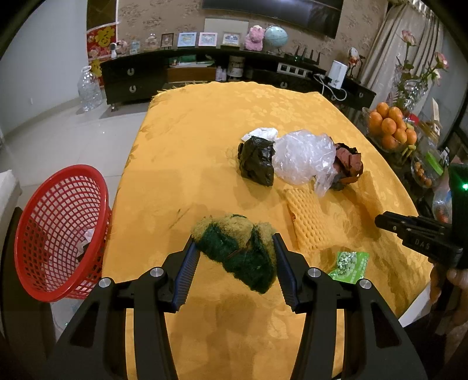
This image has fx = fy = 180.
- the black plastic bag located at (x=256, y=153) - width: 4 cm.
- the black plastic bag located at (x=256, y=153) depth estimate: 20 cm.
